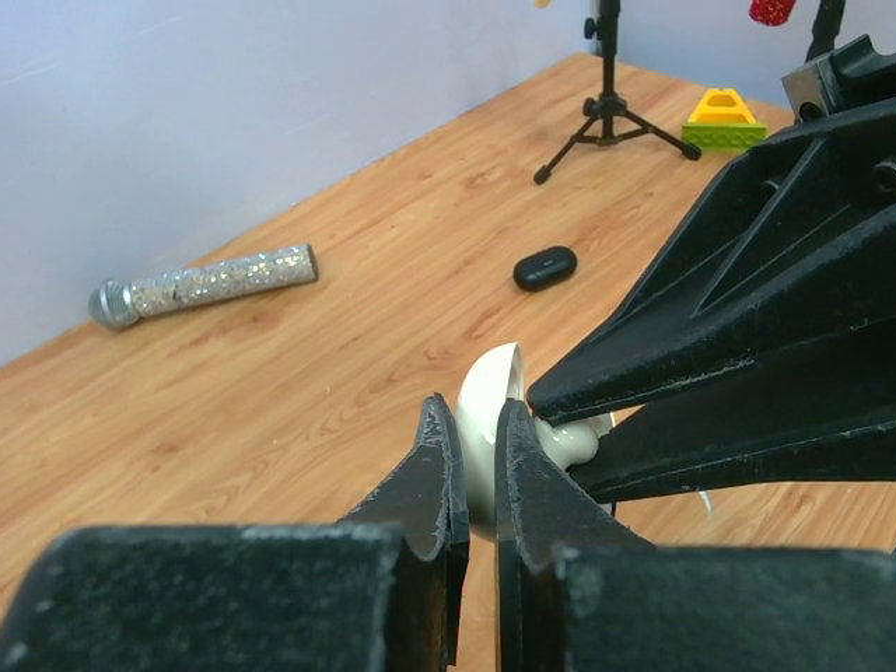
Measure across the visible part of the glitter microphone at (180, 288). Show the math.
Real span ≈ 23.2 cm
Edge pixels: (89, 311), (312, 256)
Span in the image = √((312 - 89)² + (311 - 256)²) = 230 px
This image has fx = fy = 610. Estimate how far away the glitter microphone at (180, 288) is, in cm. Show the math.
Distance from the camera = focal length · real span / span in the image = 610 · 23.2 / 230 = 61.5 cm
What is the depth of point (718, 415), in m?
0.125
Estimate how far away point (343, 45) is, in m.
0.709
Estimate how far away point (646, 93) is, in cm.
85.7
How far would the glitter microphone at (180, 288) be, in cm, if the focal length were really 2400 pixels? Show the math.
Distance from the camera = focal length · real span / span in the image = 2400 · 23.2 / 230 = 242.1 cm
